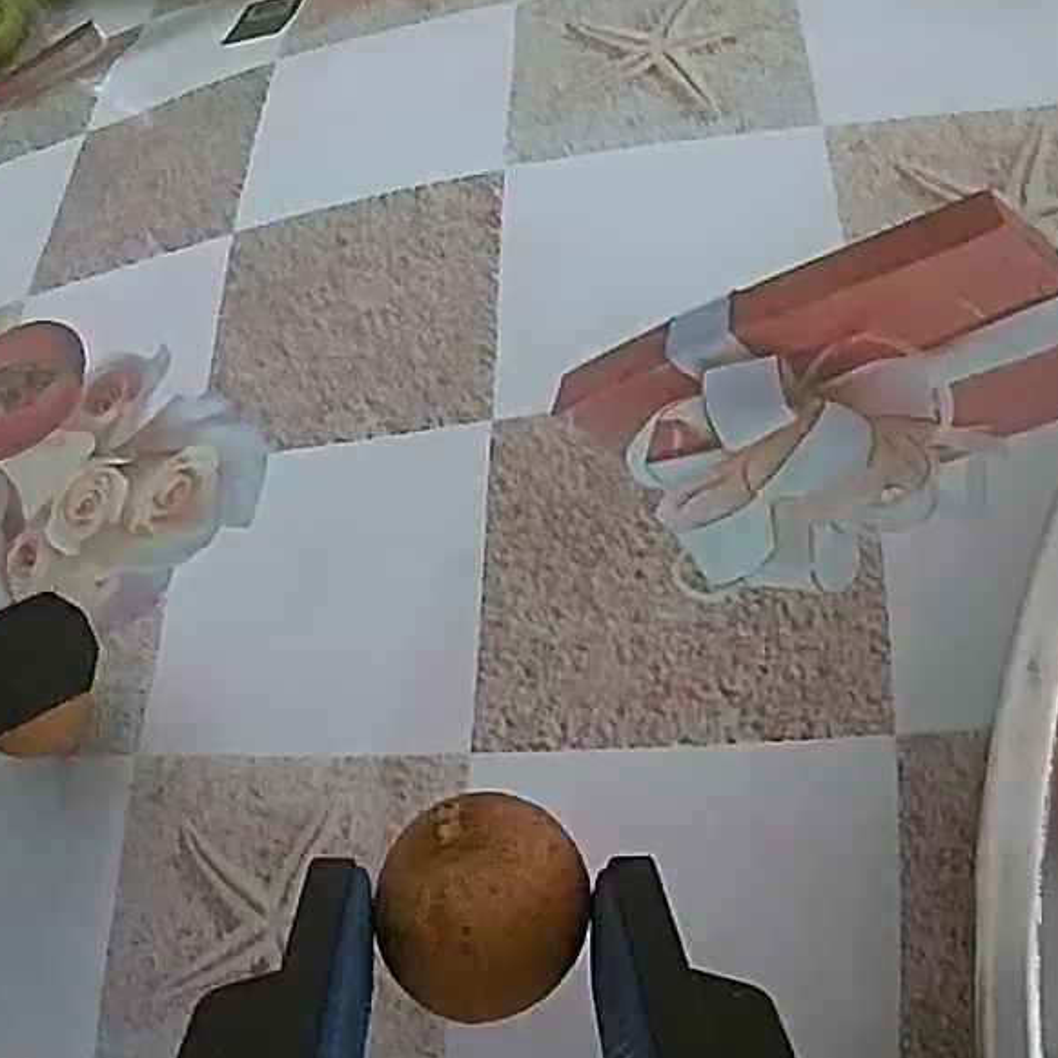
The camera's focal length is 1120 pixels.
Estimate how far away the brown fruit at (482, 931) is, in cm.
12.7
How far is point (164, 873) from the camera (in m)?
0.191
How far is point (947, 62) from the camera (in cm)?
19.6
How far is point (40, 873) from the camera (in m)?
0.201
